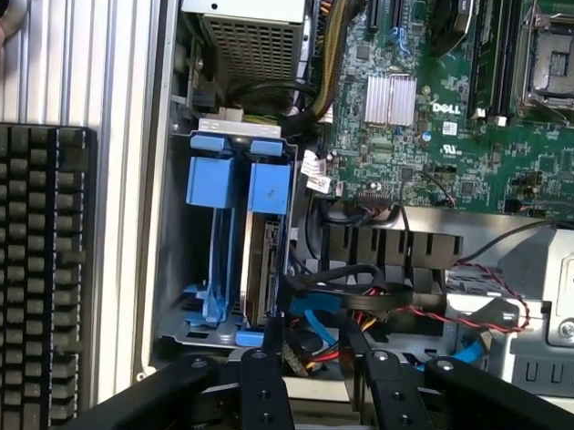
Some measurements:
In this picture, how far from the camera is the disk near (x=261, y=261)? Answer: 0.205 metres
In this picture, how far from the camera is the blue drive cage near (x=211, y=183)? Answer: 0.195 metres
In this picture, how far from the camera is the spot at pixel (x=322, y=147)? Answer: 0.284 metres
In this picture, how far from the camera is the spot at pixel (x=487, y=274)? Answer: 0.337 metres
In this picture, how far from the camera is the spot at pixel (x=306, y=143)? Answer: 0.285 metres
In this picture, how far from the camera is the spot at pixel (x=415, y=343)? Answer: 0.255 metres
